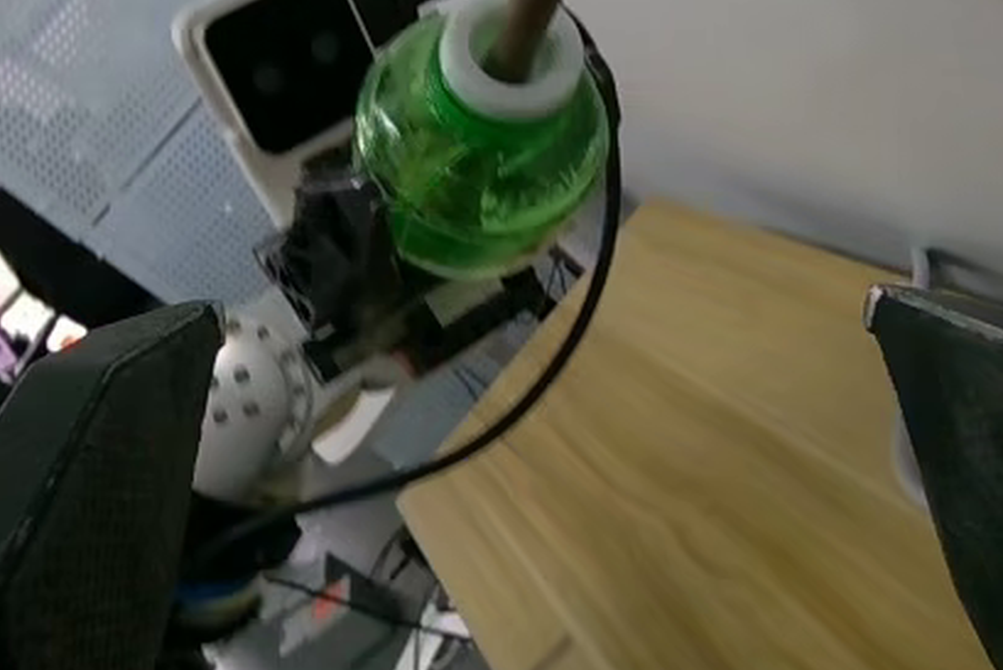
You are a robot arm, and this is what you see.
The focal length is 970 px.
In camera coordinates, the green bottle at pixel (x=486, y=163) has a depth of 143 millimetres.
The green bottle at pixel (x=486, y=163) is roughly 38 millimetres across.
